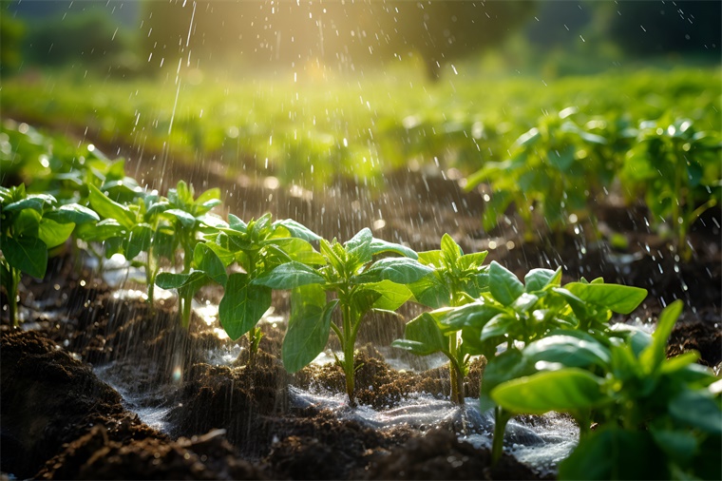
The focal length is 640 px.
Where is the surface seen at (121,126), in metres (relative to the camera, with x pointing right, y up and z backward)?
(-3.44, 1.63, -9.21)

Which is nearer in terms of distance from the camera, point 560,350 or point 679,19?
point 560,350

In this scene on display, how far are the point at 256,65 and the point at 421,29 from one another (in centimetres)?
3025

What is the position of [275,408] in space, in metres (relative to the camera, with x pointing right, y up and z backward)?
(-0.27, -0.54, -2.06)

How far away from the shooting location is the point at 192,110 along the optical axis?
839cm

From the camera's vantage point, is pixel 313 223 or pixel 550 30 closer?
pixel 313 223

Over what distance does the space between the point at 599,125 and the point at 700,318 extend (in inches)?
57.5

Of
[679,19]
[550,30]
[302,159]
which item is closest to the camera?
[302,159]

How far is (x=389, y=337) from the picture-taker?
9.62ft

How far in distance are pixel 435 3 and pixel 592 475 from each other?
101 ft

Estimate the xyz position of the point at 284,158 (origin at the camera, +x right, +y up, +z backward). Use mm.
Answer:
(-681, 732, -5715)

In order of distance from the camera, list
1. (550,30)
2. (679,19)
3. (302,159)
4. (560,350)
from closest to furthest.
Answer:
1. (560,350)
2. (302,159)
3. (679,19)
4. (550,30)

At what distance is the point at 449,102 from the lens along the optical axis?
12.6 metres

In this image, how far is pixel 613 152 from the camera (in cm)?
410

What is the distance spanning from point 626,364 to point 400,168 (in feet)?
21.5

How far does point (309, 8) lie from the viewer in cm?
2525

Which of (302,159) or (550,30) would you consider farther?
(550,30)

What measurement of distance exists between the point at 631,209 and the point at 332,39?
37736 mm

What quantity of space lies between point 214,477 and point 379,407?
88cm

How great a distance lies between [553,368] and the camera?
1.29 metres

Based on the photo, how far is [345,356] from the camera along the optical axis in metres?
2.07

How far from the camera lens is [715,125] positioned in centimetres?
516

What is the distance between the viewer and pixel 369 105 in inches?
520
